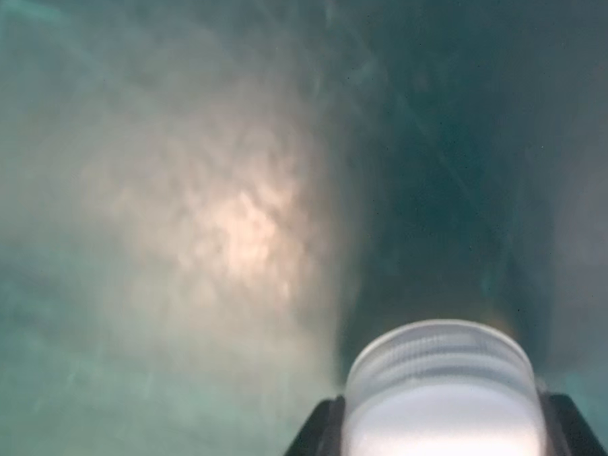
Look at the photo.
[INFO] 3D dist the point at (15, 373) to the point at (480, 292): 0.10 m
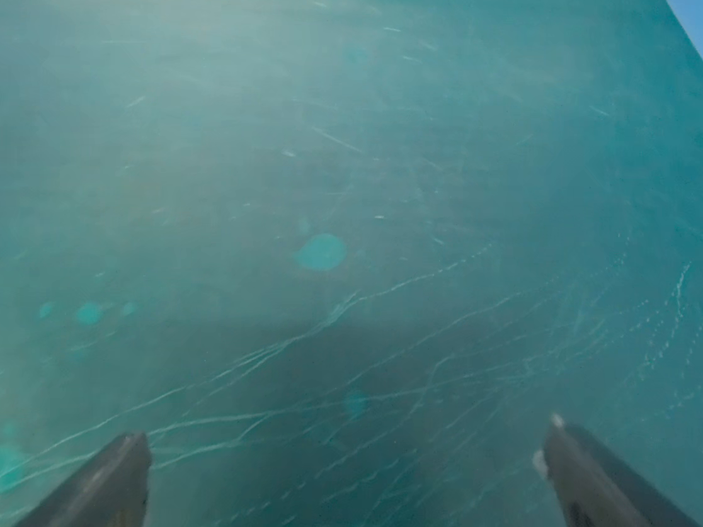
[INFO] 3D dist the point at (238, 337) to the point at (579, 118): 0.20 m
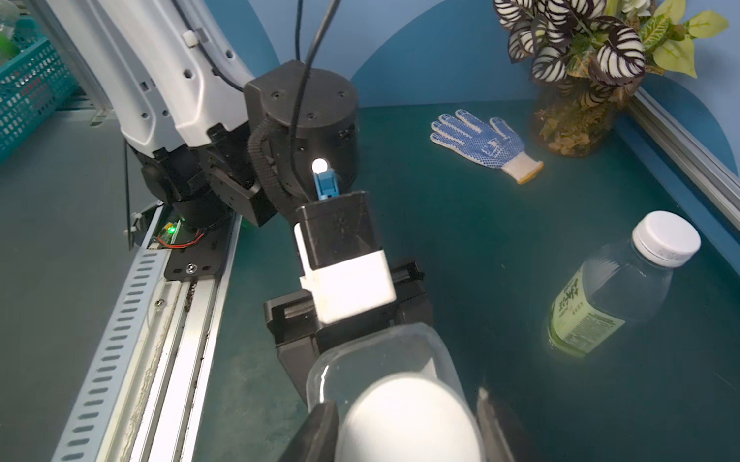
[INFO] 3D dist the point at (215, 332) to the point at (92, 361): 0.13 m
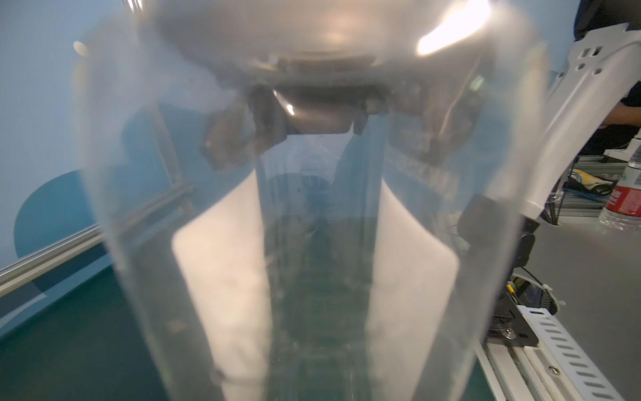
[INFO] 3D dist the point at (559, 138) to the point at (71, 208): 0.78 m
